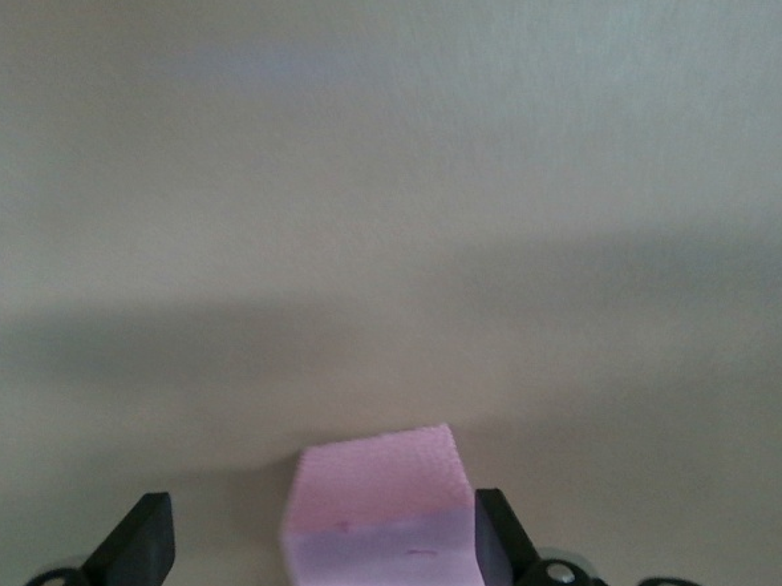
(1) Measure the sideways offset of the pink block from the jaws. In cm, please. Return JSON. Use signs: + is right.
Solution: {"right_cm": 1.6}
